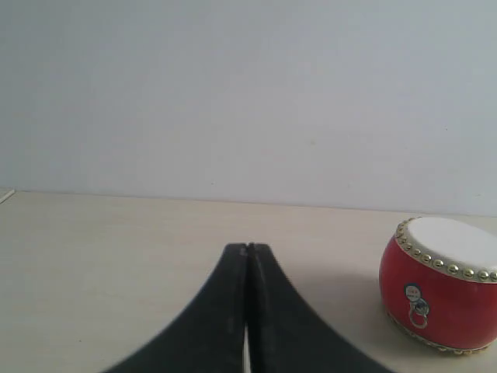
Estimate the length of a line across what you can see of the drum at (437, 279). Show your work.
Real size ≈ 14.4 cm
Opposite edges: (437, 217), (437, 349)
Apparent size = 349 − 217 = 132 px
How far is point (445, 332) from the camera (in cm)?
38.6
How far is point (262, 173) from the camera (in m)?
0.696
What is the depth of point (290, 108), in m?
0.650
